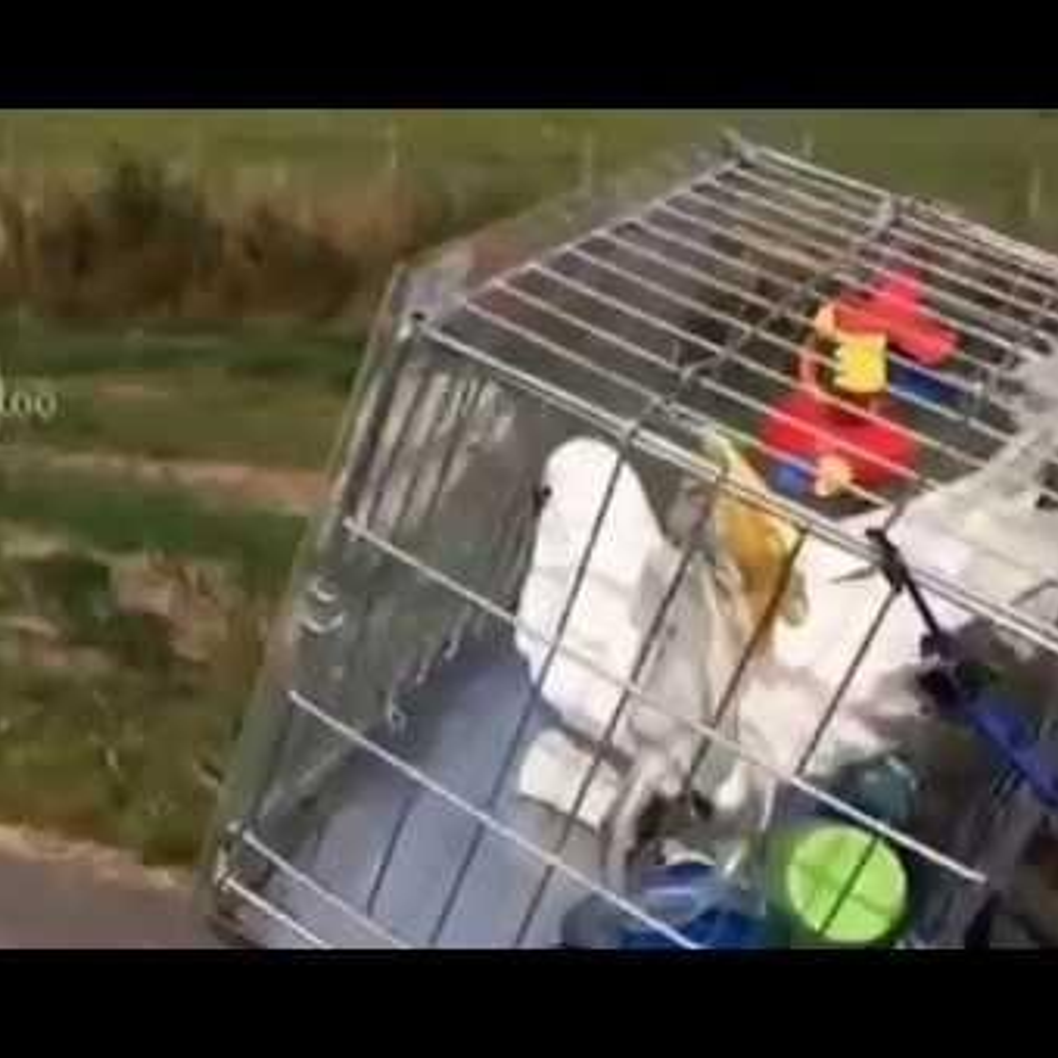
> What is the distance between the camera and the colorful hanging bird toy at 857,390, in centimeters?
197.8 centimeters
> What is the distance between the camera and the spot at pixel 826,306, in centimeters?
205.8 centimeters
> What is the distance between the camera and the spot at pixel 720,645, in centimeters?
187.6 centimeters
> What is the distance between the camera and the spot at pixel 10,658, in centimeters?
240.4 centimeters
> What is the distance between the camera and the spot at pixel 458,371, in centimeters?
186.7 centimeters
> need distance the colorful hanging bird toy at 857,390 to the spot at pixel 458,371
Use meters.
0.243 meters
